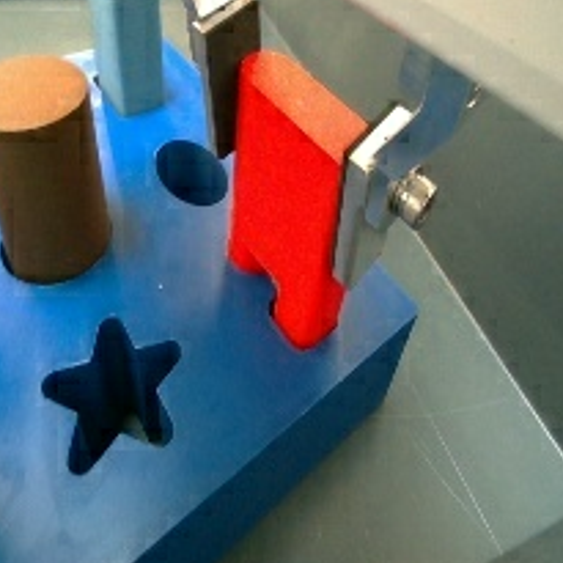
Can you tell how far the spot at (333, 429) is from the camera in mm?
Close to 180 mm.
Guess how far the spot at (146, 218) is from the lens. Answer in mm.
It's 188 mm away.
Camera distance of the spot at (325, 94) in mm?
138 mm.
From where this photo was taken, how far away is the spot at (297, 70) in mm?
Roughly 145 mm.
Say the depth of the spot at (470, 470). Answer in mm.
Looks like 197 mm.
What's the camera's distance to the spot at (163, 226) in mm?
Its depth is about 187 mm.
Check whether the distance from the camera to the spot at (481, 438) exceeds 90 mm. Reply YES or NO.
YES
